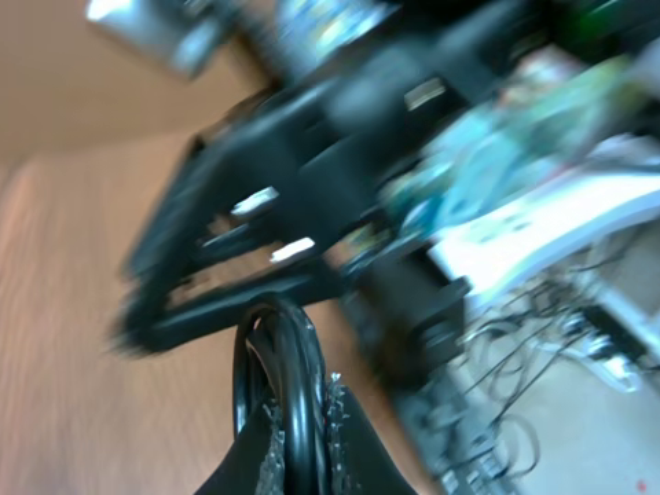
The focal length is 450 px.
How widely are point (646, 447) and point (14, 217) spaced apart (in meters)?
1.58

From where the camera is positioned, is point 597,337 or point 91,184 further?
point 597,337

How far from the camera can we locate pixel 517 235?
1.134 ft

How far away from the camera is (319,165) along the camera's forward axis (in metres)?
0.14

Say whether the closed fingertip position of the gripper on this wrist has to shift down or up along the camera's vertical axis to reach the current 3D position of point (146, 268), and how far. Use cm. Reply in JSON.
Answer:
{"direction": "up", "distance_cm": 2.7}

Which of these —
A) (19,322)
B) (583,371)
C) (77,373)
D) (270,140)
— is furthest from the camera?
(583,371)

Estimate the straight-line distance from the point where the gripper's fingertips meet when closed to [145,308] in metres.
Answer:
0.07

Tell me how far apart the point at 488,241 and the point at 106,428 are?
1.249 ft

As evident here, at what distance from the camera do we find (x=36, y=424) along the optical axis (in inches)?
16.15

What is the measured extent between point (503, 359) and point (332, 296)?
4.672 ft

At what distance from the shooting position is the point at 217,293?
0.15 meters

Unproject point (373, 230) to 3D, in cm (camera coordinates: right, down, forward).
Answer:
(1.5, -0.6, 15.6)

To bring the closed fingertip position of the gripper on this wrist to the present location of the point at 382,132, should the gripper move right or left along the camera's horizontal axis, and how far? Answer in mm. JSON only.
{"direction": "right", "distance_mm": 23}

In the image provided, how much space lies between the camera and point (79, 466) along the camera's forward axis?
0.39 m

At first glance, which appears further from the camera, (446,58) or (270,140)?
(446,58)

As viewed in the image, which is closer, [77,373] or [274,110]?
[274,110]

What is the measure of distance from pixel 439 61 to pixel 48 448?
452 mm

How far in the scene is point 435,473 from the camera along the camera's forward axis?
1.216 feet

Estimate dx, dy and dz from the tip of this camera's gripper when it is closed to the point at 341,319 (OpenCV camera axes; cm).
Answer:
(1.6, 4.7, 40.6)

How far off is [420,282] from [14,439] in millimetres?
394

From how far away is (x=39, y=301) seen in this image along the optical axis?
19.98 inches

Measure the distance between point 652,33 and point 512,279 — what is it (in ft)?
0.60

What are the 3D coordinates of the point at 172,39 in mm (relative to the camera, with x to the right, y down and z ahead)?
(-52, -69, 146)

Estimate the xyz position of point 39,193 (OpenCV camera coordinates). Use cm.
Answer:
(-42.6, -8.0, 63.9)

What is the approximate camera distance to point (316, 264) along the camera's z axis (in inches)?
5.81

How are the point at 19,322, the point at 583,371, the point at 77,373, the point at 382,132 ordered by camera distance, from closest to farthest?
the point at 382,132 < the point at 77,373 < the point at 19,322 < the point at 583,371

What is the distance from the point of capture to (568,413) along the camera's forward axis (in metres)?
1.31
